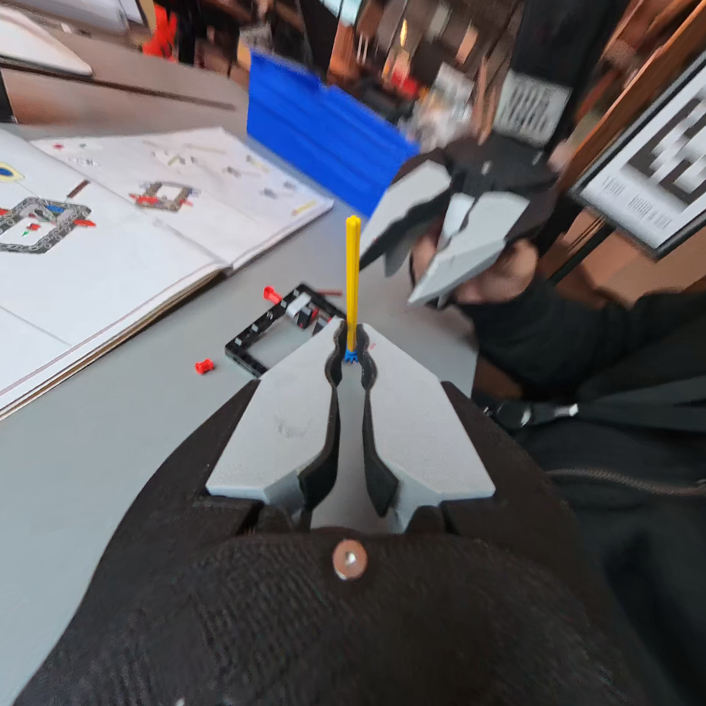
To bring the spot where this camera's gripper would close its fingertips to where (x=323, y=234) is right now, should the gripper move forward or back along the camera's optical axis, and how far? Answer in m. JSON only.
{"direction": "forward", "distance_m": 0.229}

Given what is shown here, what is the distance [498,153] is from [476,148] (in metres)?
0.015

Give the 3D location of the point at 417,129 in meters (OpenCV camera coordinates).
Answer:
(0.151, -0.526, 0.698)

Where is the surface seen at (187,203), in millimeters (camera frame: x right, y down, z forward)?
(-158, -143, 283)

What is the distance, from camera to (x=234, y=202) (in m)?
0.324

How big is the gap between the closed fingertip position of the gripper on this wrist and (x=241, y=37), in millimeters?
3644

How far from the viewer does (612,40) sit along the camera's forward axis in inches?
163.52

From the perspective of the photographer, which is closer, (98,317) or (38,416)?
(38,416)

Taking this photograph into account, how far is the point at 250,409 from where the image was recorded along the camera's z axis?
84mm

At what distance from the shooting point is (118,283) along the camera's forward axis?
189 mm

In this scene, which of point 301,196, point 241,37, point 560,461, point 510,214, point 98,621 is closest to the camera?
point 98,621

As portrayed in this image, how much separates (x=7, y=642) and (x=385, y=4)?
4036mm

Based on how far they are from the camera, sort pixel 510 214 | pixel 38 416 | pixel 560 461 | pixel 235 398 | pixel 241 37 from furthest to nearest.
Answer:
pixel 241 37 → pixel 560 461 → pixel 510 214 → pixel 38 416 → pixel 235 398

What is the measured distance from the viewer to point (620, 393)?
26.0 centimetres

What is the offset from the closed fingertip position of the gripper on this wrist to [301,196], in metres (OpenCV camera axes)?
(-0.073, -0.205, 0.265)

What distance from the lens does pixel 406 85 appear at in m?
4.412

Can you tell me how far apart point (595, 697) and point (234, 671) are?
4.6 cm

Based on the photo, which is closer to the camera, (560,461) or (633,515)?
(633,515)

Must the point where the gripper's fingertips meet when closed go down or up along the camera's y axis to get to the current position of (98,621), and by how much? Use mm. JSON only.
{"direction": "down", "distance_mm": 57}

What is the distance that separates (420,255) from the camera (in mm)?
229

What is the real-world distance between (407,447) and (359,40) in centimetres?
398.6

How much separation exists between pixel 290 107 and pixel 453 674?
1.932 feet

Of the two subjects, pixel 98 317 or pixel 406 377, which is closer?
pixel 406 377

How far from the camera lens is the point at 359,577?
4.9 cm

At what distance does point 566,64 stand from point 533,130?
0.037m

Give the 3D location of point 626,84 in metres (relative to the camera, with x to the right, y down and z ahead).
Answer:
(4.534, -4.455, 4.905)

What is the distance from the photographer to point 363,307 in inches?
12.38
